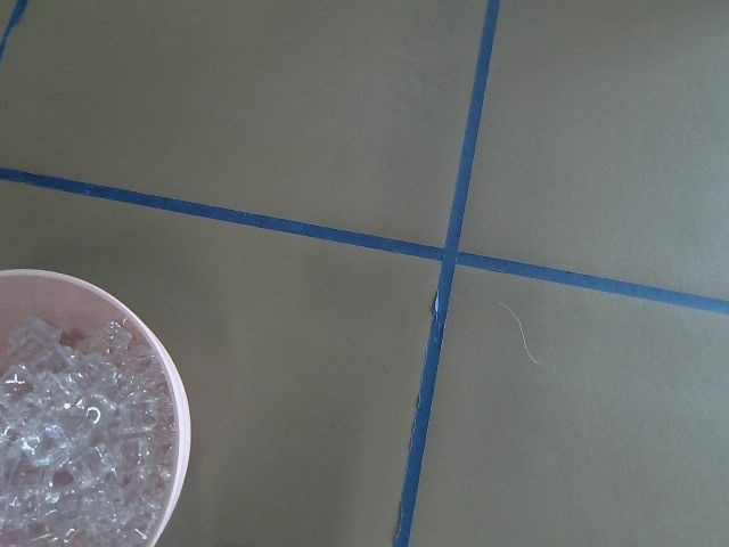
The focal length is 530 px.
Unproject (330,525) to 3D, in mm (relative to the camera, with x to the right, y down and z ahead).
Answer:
(-24, 175, 363)

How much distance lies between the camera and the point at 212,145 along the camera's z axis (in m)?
0.423

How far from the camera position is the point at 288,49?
441 millimetres

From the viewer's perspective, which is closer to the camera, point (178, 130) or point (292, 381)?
point (292, 381)

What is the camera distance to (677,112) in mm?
425

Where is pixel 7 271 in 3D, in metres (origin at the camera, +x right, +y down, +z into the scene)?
(-0.207, 0.000, 0.304)

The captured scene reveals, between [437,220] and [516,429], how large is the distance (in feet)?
0.536

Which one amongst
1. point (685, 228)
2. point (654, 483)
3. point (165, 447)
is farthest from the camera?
point (685, 228)

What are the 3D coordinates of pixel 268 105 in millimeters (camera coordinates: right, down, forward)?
(-80, -136, 430)

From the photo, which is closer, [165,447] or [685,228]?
[165,447]

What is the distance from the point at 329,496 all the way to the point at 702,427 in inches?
10.57

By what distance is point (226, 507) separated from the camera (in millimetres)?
366

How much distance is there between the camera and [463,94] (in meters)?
0.430

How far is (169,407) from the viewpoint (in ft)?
1.114

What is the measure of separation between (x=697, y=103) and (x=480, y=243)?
21.7 centimetres

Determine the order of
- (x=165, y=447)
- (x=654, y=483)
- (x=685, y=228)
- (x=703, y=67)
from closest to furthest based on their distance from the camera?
(x=165, y=447)
(x=654, y=483)
(x=685, y=228)
(x=703, y=67)

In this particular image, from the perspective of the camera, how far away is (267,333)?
0.391m

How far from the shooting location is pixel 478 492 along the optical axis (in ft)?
1.201

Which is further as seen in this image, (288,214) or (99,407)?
(288,214)

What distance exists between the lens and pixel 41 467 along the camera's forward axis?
327mm

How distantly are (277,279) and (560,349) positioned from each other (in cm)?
21.6

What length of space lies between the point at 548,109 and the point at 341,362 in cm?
26.2

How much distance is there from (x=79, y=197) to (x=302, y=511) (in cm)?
29.4
